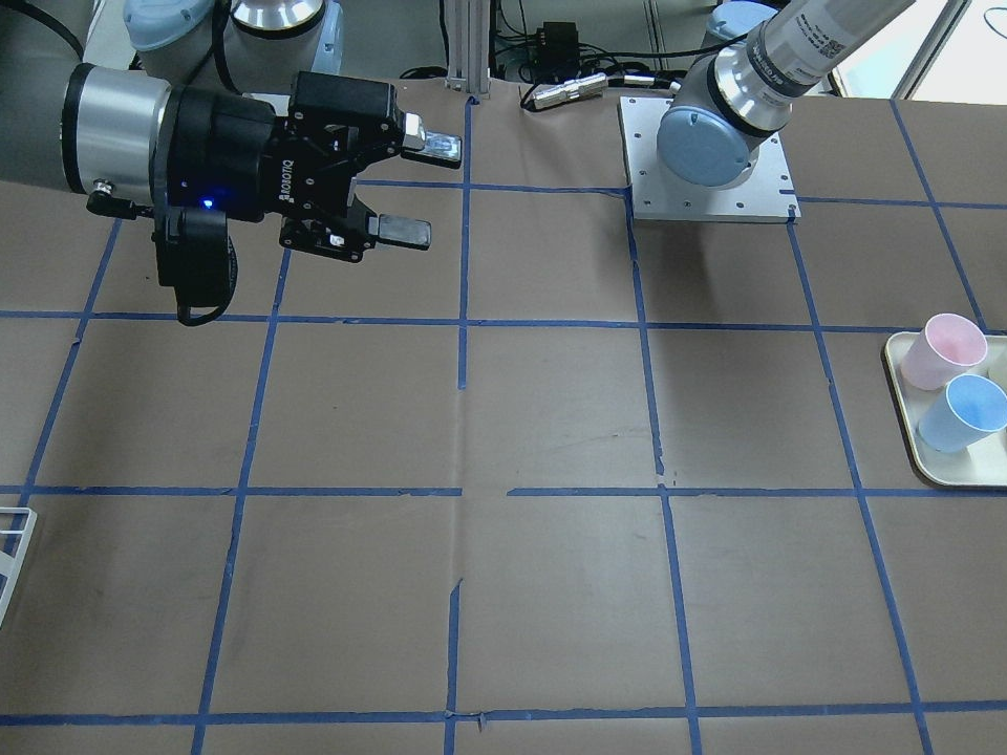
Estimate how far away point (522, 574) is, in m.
0.806
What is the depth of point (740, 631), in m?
0.790
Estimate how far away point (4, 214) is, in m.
1.032
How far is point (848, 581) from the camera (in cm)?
82.6
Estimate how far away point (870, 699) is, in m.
0.758
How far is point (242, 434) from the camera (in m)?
0.875
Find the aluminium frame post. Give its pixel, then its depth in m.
(467, 21), 1.092 m
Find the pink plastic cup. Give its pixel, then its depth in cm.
(945, 345), 93.7 cm
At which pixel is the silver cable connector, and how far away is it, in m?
(596, 84), 1.200 m
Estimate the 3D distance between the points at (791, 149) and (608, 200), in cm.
32.0
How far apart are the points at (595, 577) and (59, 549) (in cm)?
58.8
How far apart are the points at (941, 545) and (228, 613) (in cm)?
80.2
